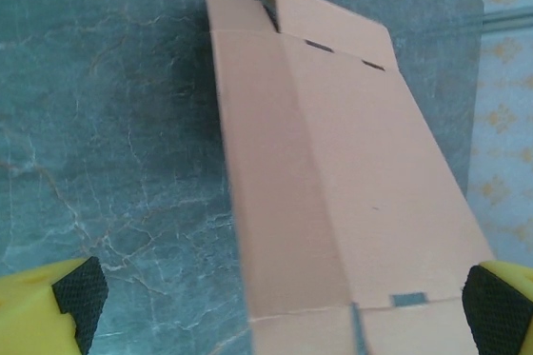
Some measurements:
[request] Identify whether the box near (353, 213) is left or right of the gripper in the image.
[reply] right
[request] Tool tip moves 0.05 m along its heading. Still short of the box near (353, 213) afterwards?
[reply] yep
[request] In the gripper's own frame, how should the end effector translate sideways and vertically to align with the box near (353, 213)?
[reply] right 0.032 m; down 0.034 m
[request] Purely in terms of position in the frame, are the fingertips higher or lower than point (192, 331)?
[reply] higher
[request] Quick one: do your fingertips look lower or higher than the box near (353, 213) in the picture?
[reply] lower
